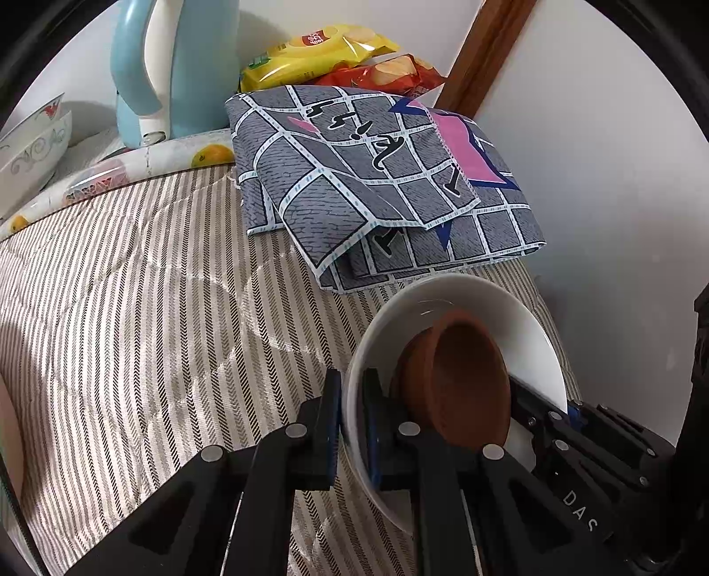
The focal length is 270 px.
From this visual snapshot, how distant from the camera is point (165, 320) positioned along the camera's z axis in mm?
135

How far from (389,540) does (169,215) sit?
0.861ft

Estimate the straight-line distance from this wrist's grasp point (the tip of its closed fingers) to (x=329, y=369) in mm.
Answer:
24

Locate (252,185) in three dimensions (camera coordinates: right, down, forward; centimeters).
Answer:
(-6.6, -8.3, 16.3)

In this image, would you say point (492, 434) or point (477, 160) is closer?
point (492, 434)

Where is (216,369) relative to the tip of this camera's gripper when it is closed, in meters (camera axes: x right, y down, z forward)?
(-0.071, -0.002, 0.001)

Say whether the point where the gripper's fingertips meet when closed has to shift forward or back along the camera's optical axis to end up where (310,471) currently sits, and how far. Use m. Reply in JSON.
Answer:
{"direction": "back", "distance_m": 0.066}

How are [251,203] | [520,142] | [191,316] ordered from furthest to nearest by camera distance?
[520,142] > [251,203] > [191,316]

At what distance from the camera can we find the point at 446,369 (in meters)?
0.121

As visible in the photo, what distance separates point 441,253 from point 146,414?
0.753 ft

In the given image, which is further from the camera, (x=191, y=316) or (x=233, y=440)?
(x=191, y=316)

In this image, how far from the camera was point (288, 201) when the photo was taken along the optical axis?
0.438 feet

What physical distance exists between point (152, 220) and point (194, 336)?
0.108m

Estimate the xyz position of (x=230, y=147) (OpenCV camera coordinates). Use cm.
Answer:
(-10.1, -13.7, 18.6)

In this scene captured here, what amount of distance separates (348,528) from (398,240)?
0.611 feet

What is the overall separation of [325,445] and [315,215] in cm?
10.2

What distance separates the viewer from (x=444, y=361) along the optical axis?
0.394 feet

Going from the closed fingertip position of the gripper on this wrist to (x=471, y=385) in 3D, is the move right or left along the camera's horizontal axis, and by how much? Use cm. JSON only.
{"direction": "right", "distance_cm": 6.0}

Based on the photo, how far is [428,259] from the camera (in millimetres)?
201

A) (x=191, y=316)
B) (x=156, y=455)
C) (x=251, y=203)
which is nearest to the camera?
(x=156, y=455)

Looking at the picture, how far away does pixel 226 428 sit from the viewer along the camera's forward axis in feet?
0.391

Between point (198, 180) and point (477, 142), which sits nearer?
point (198, 180)

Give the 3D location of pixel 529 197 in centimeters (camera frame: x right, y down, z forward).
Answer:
(27.5, -17.0, 32.6)

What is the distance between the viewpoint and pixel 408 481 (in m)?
0.064

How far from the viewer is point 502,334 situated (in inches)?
5.45

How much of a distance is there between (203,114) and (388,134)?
17.8 cm

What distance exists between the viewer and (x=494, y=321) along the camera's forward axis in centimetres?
13.7
